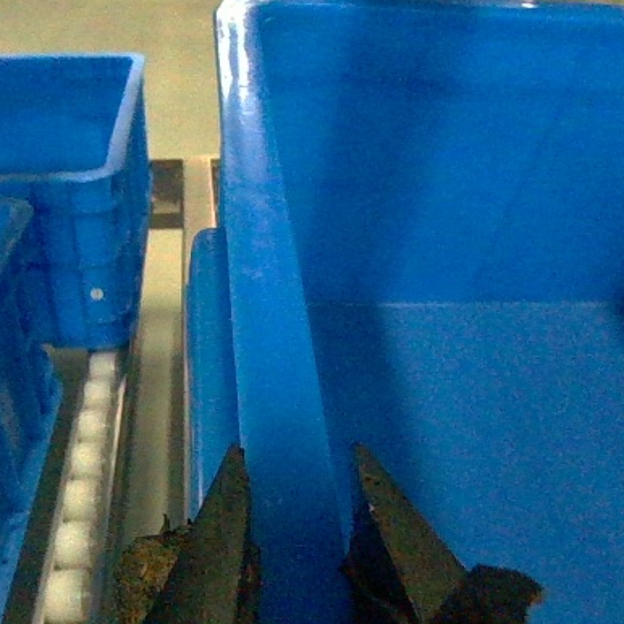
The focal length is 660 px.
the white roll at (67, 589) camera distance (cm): 39
